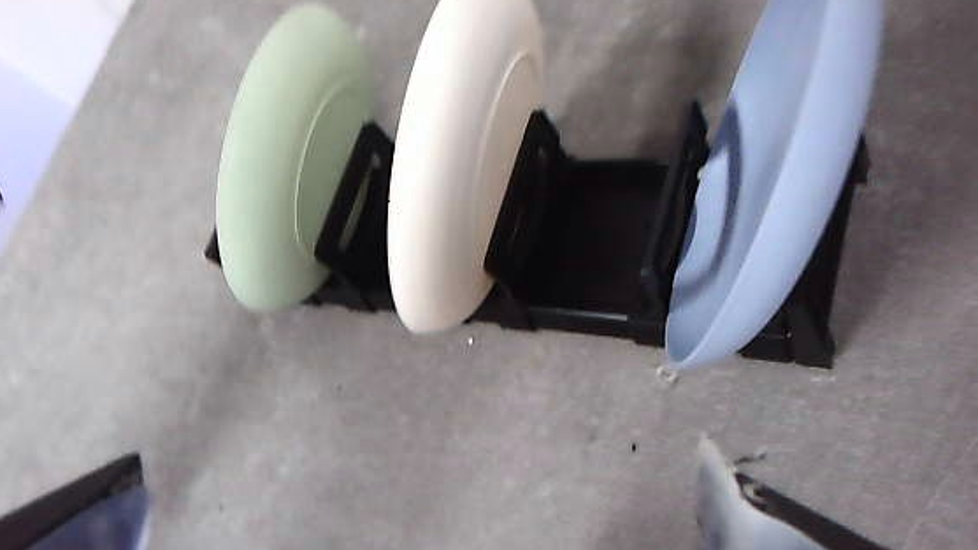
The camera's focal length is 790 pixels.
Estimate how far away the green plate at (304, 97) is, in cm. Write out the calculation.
Actual span: about 18.5 cm
Opposite edges: (247, 306), (330, 10)
Span in pixels = sqrt((330 - 247)^2 + (306 - 10)^2) = 307 px
Distance from the camera = focal length * actual span / span in pixels = 790 * 18.5 / 307 = 47.6 cm
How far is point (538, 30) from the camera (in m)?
0.424
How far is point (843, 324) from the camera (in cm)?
39.7
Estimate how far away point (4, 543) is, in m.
0.095
